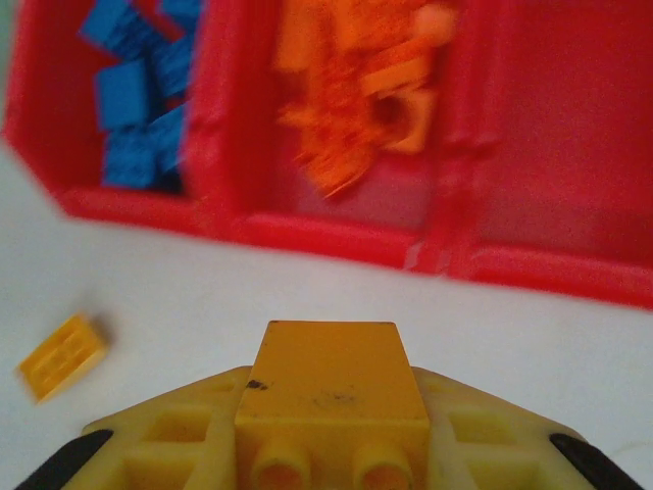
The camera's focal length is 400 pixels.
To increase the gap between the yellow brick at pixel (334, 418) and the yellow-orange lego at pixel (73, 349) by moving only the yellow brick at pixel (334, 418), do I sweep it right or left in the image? right
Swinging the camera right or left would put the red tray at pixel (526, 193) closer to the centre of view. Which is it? right
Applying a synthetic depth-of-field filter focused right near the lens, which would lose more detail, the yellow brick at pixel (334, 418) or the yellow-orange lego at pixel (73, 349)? the yellow-orange lego
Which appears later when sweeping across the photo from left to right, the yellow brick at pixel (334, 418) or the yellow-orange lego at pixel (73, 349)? the yellow brick
